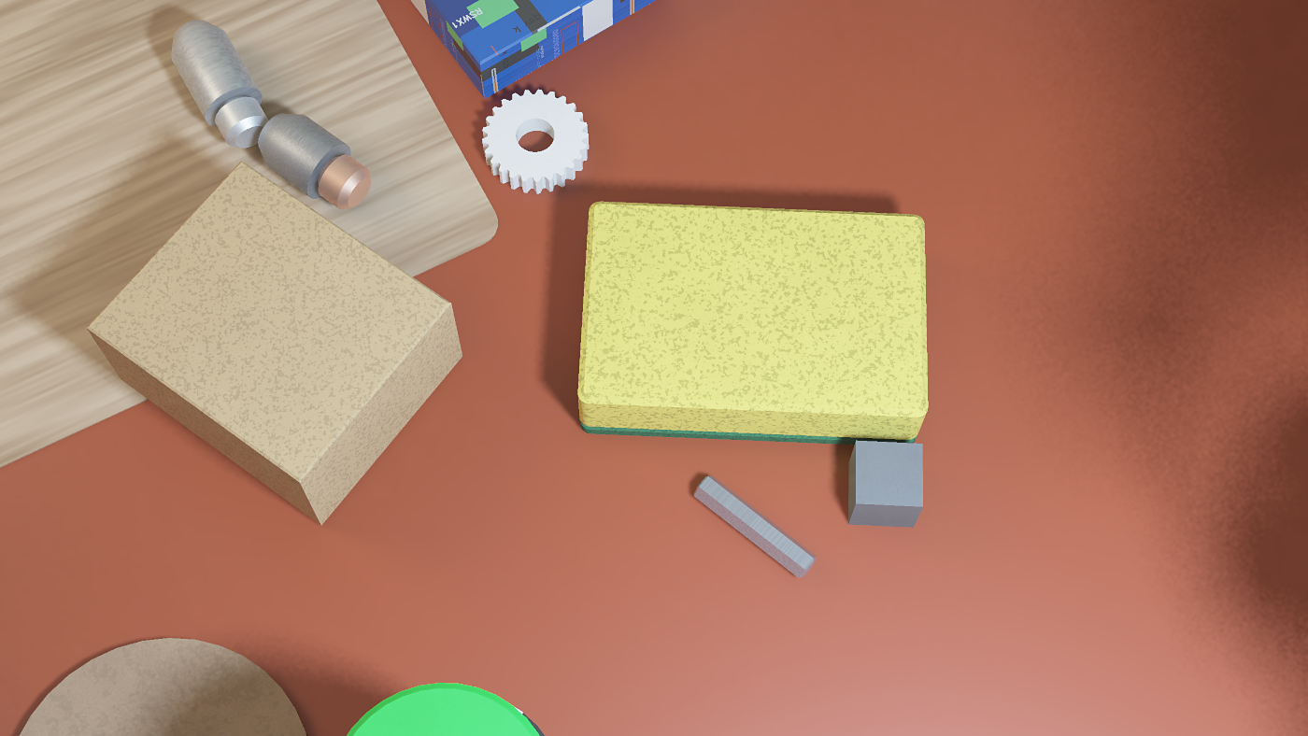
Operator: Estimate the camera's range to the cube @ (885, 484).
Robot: 59.5 centimetres.
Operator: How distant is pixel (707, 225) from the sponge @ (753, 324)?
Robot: 3.9 centimetres.
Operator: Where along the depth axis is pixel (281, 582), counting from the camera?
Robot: 60.2 centimetres.
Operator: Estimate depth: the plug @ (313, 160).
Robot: 63.7 centimetres.
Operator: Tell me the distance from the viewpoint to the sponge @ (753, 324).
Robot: 60.6 centimetres.
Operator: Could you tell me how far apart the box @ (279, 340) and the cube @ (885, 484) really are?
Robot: 20.0 centimetres.
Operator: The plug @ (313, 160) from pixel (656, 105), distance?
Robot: 12.7 centimetres.
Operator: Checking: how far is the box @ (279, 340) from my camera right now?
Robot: 58.6 centimetres.
